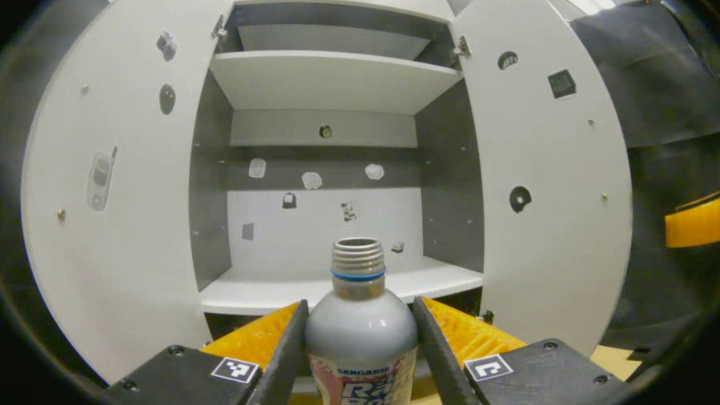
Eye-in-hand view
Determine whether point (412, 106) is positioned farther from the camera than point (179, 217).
Yep.
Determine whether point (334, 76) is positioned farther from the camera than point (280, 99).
Nope.
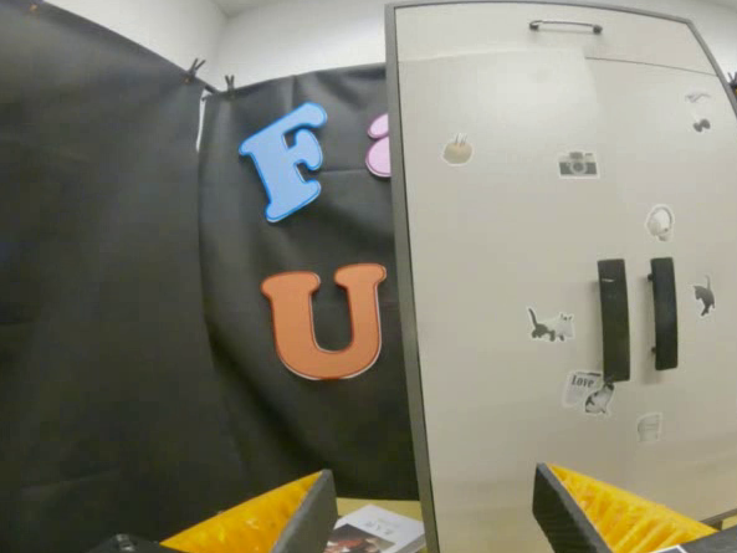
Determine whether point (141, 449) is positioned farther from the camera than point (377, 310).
Nope.
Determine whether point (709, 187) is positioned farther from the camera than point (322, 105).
Nope.
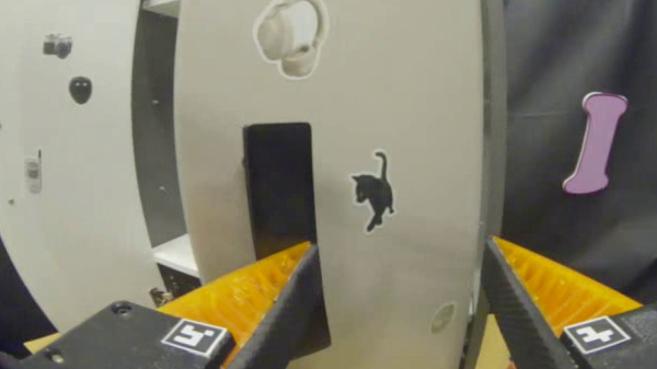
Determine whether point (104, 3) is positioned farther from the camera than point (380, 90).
Yep.
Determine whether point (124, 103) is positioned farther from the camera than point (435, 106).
Yep.
